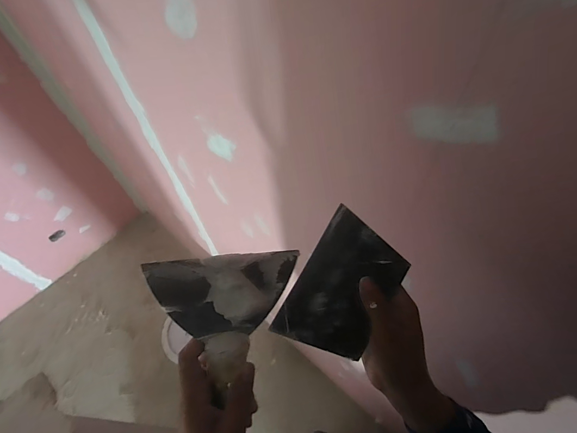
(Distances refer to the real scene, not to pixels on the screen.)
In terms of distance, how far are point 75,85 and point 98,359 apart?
148.7cm

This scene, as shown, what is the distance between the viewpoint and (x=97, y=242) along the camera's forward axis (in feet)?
7.50

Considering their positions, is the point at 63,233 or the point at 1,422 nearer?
the point at 1,422

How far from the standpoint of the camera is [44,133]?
1.70 m

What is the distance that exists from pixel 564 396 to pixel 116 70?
3.645 ft

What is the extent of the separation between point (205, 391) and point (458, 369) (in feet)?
1.65

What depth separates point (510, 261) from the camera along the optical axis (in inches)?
16.51

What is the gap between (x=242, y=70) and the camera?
44.7 cm

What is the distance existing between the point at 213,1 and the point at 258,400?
173.8cm

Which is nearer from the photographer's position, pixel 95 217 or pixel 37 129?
pixel 37 129

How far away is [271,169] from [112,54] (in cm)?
54.8

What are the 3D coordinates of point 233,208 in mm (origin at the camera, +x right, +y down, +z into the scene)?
(-157, -22, 889)

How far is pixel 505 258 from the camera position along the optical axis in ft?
1.39

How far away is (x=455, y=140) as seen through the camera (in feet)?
0.94

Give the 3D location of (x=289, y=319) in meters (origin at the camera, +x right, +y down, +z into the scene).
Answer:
(0.001, 0.106, 0.320)

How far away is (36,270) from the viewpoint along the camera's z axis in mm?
2010

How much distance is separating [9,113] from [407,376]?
6.797 ft

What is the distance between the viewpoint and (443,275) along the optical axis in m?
0.54

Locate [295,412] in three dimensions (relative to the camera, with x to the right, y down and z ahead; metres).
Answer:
(0.034, 1.020, 1.624)

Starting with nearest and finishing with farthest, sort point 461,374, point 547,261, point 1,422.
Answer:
point 547,261, point 461,374, point 1,422

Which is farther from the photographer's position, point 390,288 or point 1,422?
point 1,422

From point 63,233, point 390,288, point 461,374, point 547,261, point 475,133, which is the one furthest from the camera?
point 63,233

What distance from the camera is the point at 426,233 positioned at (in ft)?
1.76
